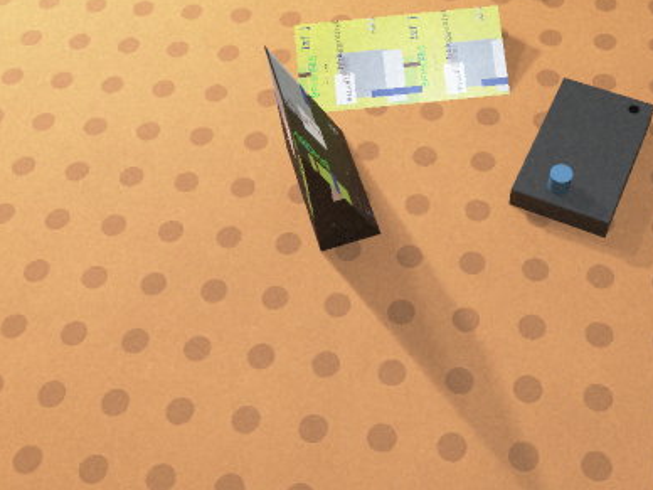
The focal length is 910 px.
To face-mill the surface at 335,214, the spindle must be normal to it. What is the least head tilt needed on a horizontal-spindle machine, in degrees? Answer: 0 deg
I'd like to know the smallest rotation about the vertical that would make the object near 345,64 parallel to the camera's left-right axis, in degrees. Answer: 3 deg
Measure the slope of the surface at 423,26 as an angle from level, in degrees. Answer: 20 deg
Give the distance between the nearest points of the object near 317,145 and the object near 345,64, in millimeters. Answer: 18 mm
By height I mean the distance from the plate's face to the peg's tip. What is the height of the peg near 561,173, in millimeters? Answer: 13 mm
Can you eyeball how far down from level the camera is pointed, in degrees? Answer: 58 deg
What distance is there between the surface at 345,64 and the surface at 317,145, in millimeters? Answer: 119 mm
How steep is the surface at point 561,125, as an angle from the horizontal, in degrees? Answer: 0 deg
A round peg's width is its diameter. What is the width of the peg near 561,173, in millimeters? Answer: 13 mm
